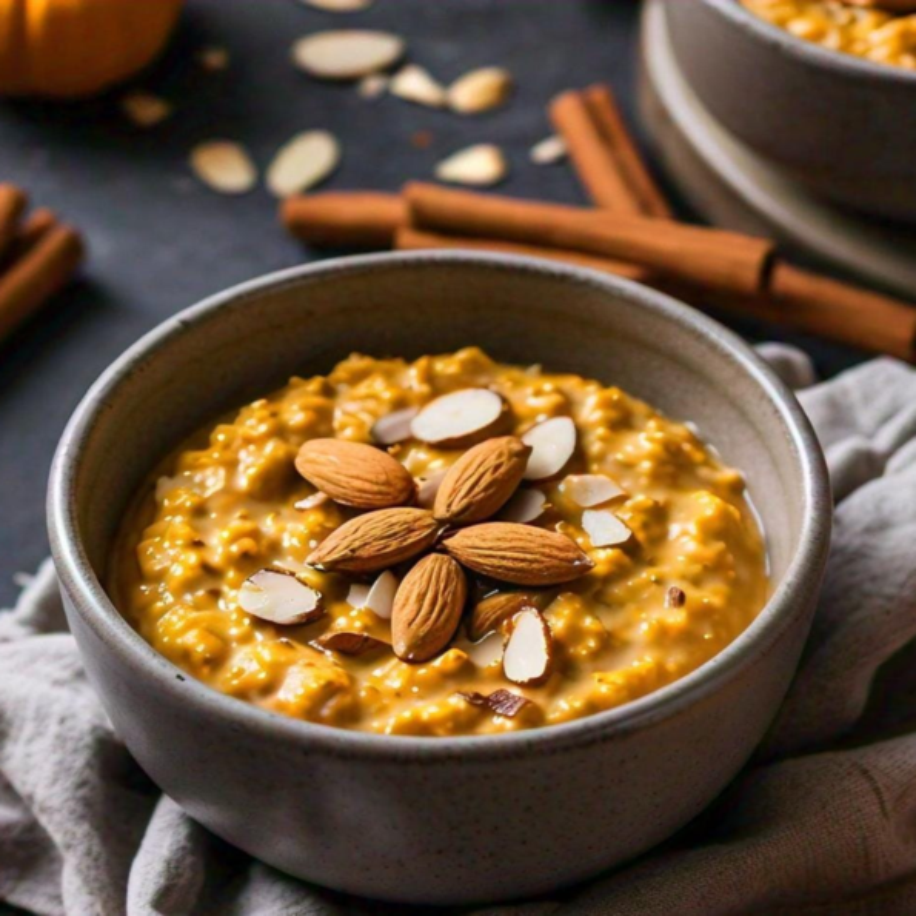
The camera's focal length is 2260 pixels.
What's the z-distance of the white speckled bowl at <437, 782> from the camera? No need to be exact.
roughly 31 centimetres
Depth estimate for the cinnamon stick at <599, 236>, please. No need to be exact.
roughly 49 centimetres
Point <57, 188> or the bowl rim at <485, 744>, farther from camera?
point <57, 188>
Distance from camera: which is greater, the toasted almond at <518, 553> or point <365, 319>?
point <365, 319>
